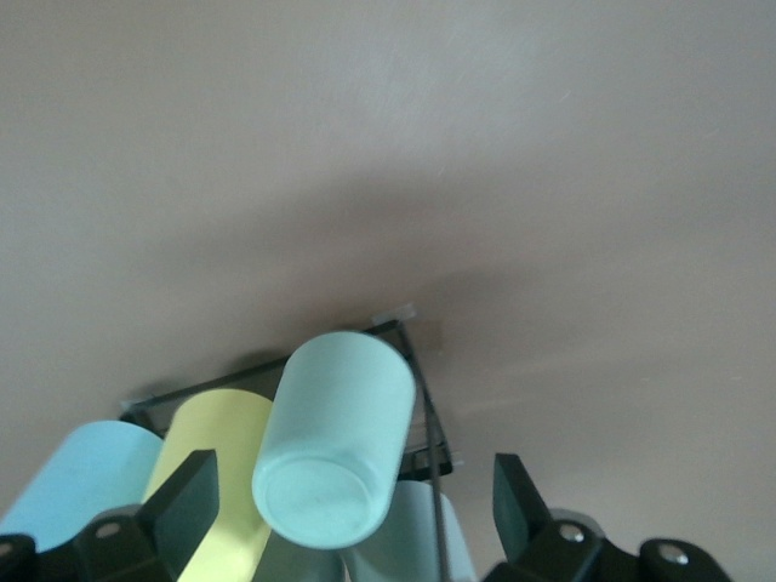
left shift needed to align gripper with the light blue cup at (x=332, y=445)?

yes

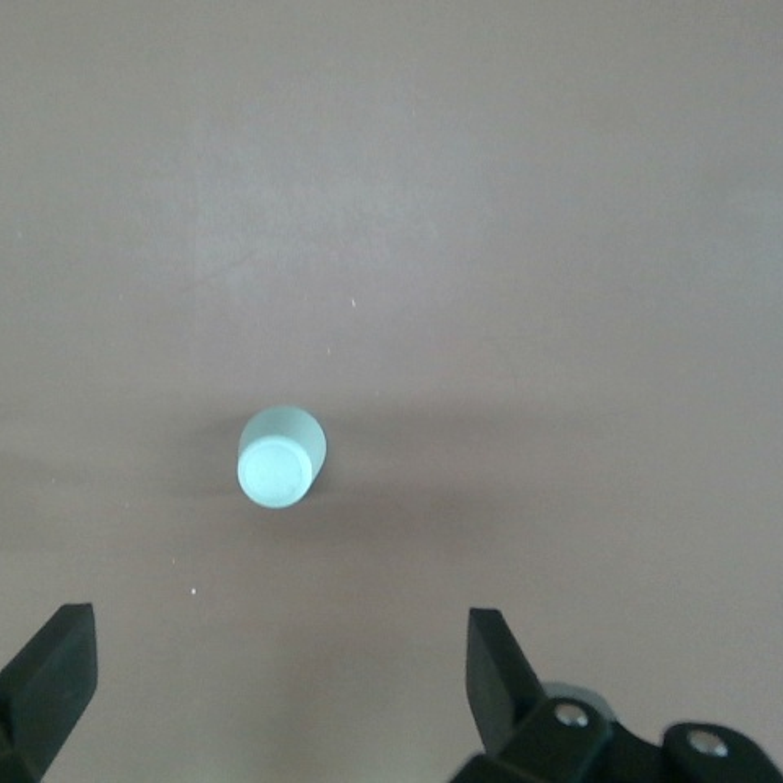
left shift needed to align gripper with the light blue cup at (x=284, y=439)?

yes

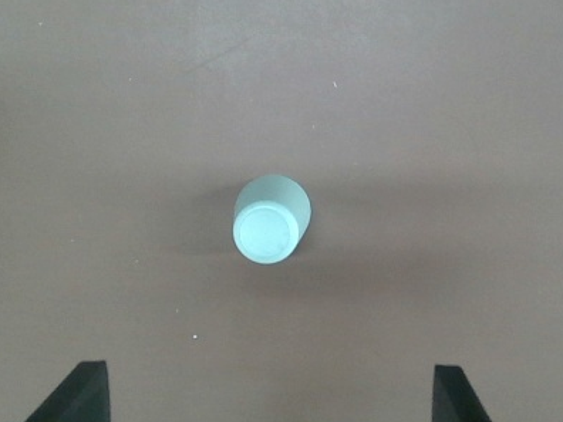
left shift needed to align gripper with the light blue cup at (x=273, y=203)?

yes

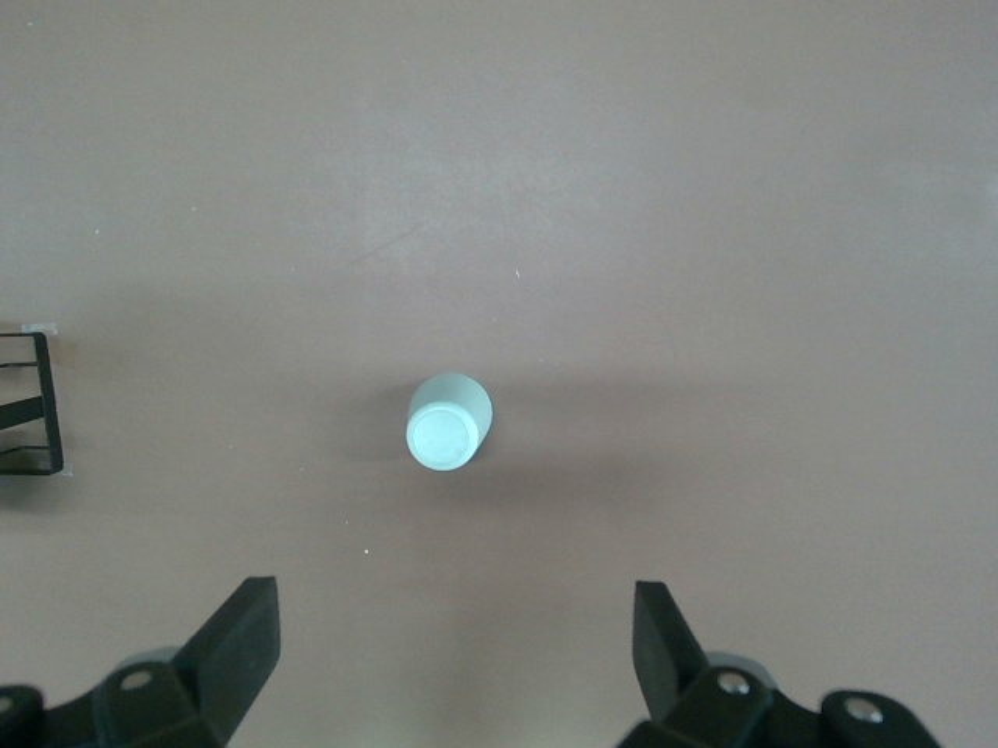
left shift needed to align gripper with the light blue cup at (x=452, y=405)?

yes

